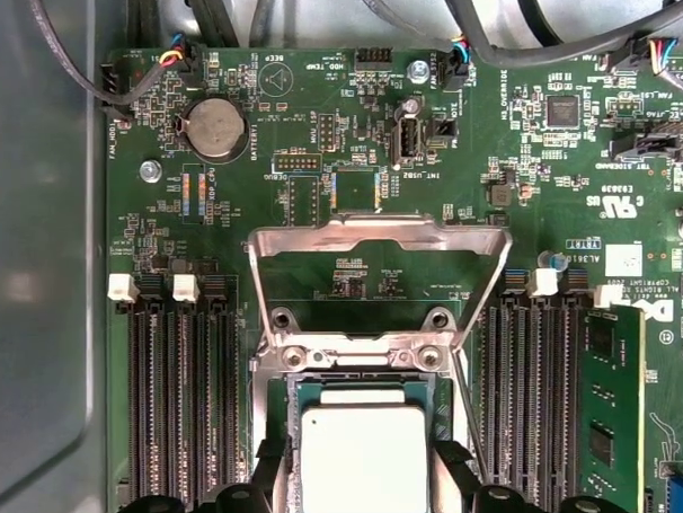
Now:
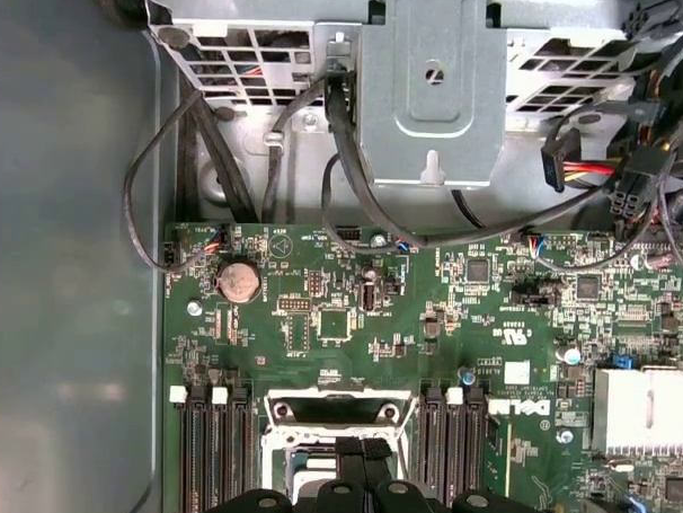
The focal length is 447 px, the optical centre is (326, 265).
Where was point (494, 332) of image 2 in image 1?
[588, 200]
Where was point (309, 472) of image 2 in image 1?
[324, 411]
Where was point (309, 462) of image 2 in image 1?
[323, 396]
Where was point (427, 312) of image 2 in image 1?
[491, 173]
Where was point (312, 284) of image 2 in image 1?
[323, 134]
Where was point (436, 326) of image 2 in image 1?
[505, 192]
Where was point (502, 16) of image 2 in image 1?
out of view
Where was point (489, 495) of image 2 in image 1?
on the gripper
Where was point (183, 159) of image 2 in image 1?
out of view
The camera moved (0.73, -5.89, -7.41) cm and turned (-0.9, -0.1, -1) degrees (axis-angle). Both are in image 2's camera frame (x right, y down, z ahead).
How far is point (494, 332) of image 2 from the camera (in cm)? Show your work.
Match in image 1: (588, 200)
Lens distortion: small
With the camera's turn undone = (588, 200) rotated by (0.9, 0.1, 1) degrees = (591, 197)
Shift in y = 197 - 332 = -135 px
Pixels from centre = 197 - 265 = -68 px
Depth = (focal length * move down - pixels from centre * move ahead) / shift = (447 * (-5.89) - (-68) * (-7.41)) / (-135) = (-2632.83 - 503.88) / (-135) = -3136.71 / (-135) = 23.2 cm
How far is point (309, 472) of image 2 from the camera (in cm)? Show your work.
Match in image 1: (324, 411)
Lens distortion: small
With the camera's turn undone = (324, 411) rotated by (0.9, 0.1, 1) degrees = (322, 403)
Shift in y = 403 - 472 = -69 px
Pixels from centre = 403 - 265 = 138 px
Depth = (focal length * move down - pixels from centre * move ahead) / shift = (447 * (-5.89) - 138 * (-7.41)) / (-69) = (-2632.83 - (-1022.58)) / (-69) = -1610.25 / (-69) = 23.3 cm
